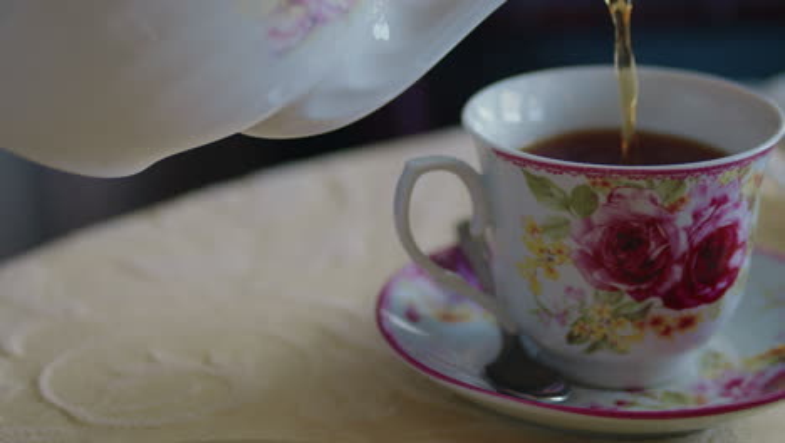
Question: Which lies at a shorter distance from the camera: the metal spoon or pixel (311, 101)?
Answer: pixel (311, 101)

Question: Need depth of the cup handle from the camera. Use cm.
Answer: 42.4 cm

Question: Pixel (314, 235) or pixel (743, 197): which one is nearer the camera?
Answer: pixel (743, 197)

